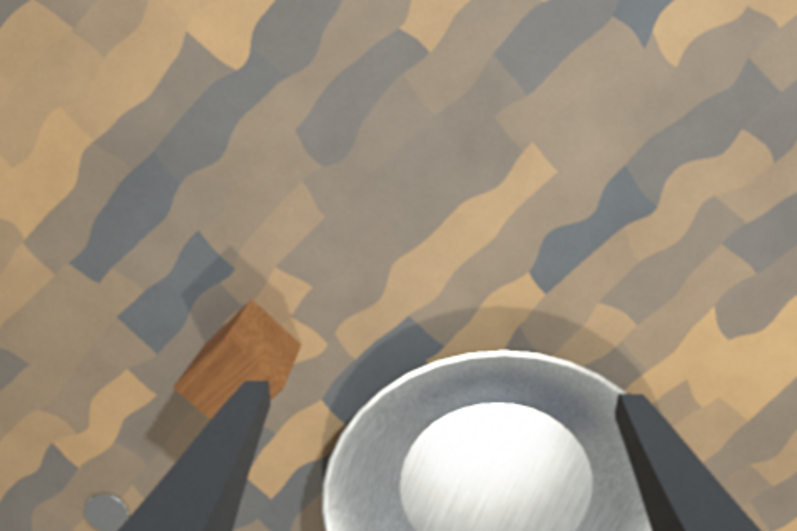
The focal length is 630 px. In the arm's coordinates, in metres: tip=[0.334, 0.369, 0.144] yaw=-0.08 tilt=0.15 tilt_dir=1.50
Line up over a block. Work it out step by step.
Block: at (239, 359)
Spot straight below the gripper: (435, 179)
Error right in the image ≈ -0.085 m
Error up in the image ≈ -0.076 m
Image right, in the arm's axes = (cos(yaw), sin(yaw)) = (cos(-0.08), sin(-0.08)) = (0.997, -0.080)
Image up, in the arm's axes = (-sin(yaw), cos(yaw)) = (0.080, 0.997)
Move = error right × image right + error up × image up = -0.085 × (0.997, -0.080) + (-0.076) × (0.080, 0.997) = (-0.091, -0.069) m
Target = tip + move = (0.334, 0.369) + (-0.091, -0.069) = (0.243, 0.300) m
Distance to move = √((-0.091)² + (-0.069)²) = 0.114 m
Lined up already (within 0.02 m)? 0.114 ≥ 0.02, so no
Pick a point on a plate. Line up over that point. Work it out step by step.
Plate: at (490, 495)
Spot straight below the gripper: (435, 179)
Error right in the image ≈ 0.037 m
Error up in the image ≈ -0.176 m
Image right, in the arm's axes = (cos(yaw), sin(yaw)) = (cos(-0.08), sin(-0.08)) = (0.997, -0.080)
Image up, in the arm's axes = (-sin(yaw), cos(yaw)) = (0.080, 0.997)
Move = error right × image right + error up × image up = 0.037 × (0.997, -0.080) + (-0.176) × (0.080, 0.997) = (0.023, -0.178) m
Target = tip + move = (0.334, 0.369) + (0.023, -0.178) = (0.357, 0.191) m
Distance to move = √(0.023² + (-0.178)²) = 0.179 m
Lined up already (within 0.02 m)? 0.179 ≥ 0.02, so no
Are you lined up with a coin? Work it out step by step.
Coin: at (106, 511)
Spot straight below the gripper: (435, 179)
Error right in the image ≈ -0.181 m
Error up in the image ≈ -0.199 m
Image right, in the arm's axes = (cos(yaw), sin(yaw)) = (cos(-0.08), sin(-0.08)) = (0.997, -0.080)
Image up, in the arm's axes = (-sin(yaw), cos(yaw)) = (0.080, 0.997)
Move = error right × image right + error up × image up = -0.181 × (0.997, -0.080) + (-0.199) × (0.080, 0.997) = (-0.196, -0.184) m
Target = tip + move = (0.334, 0.369) + (-0.196, -0.184) = (0.138, 0.185) m
Distance to move = √((-0.196)² + (-0.184)²) = 0.269 m
Lined up (within 0.02 m)? 0.269 ≥ 0.02, so no
